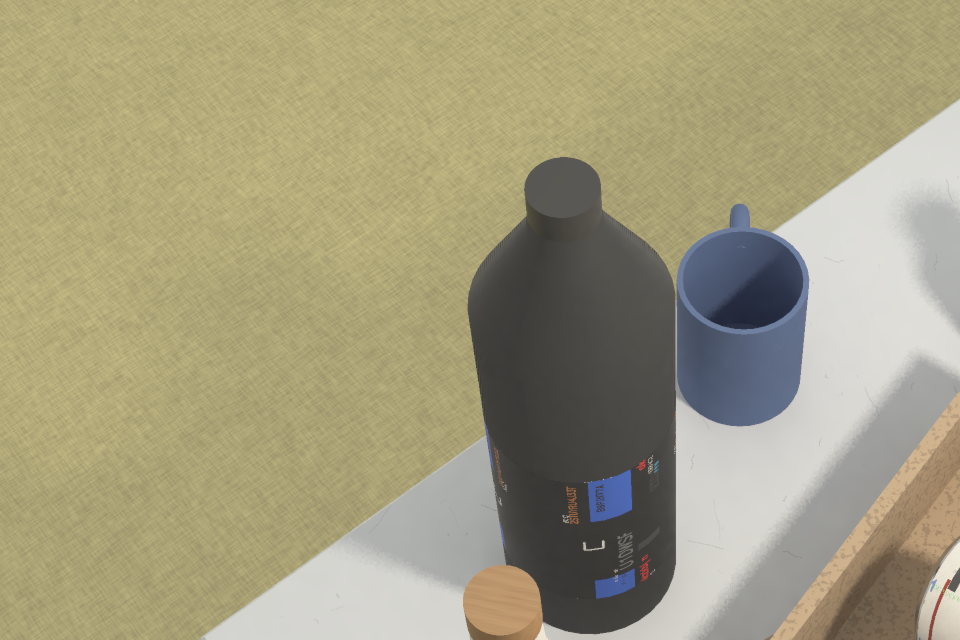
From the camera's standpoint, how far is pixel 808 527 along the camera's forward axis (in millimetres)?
1047

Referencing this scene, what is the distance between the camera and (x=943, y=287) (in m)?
1.12

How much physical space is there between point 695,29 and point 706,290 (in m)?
1.00

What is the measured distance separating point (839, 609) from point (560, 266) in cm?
28.1

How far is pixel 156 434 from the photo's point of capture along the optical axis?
5.982 ft

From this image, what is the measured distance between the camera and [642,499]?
3.040 feet

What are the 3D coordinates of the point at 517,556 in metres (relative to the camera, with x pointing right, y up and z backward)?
(0.018, -0.115, -0.989)

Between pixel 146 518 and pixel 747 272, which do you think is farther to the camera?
pixel 146 518

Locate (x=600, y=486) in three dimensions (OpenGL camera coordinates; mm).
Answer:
(53, -74, -899)

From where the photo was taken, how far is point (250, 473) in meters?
1.79

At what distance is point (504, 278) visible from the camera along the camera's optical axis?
2.714ft

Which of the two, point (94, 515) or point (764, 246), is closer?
point (764, 246)

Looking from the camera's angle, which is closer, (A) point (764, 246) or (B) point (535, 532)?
(B) point (535, 532)

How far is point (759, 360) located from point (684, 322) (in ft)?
0.14

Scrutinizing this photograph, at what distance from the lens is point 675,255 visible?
6.193 ft

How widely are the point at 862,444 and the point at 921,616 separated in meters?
0.17

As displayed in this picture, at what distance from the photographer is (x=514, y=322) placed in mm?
827
